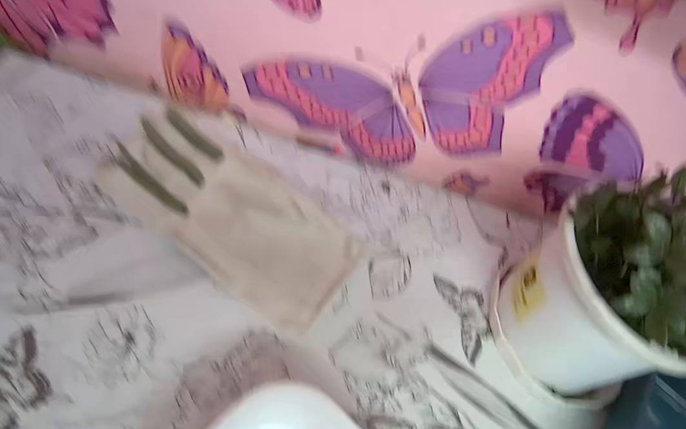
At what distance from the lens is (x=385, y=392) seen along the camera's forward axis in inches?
14.94

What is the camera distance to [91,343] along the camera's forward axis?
34.3 centimetres

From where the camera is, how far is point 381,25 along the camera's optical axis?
1.441ft

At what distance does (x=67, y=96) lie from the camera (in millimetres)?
470

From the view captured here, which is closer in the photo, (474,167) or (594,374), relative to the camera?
(594,374)

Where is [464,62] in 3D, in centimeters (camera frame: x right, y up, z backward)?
(12.4, 14.1, -45.3)

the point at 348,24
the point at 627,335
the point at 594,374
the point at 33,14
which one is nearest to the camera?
the point at 627,335

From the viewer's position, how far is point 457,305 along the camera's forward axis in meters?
0.452

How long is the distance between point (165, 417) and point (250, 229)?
0.173 meters

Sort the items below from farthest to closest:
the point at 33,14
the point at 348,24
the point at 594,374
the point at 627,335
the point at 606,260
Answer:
the point at 33,14 → the point at 348,24 → the point at 594,374 → the point at 606,260 → the point at 627,335

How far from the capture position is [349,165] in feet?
1.709

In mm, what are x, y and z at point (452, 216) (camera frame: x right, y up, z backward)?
(132, -4, -520)

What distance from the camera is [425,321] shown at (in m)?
0.431

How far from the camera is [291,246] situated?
1.409 ft

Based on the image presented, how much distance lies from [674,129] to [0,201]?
673 millimetres

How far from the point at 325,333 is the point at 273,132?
0.242 meters

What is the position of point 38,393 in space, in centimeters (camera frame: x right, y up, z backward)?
(-22.0, -12.3, -31.4)

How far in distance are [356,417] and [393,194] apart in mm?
247

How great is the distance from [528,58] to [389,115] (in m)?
0.151

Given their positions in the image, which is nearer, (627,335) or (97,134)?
(627,335)

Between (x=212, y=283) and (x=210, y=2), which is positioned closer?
(x=212, y=283)

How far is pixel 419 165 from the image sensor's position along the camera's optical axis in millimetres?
543

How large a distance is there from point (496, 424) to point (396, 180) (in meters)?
0.277
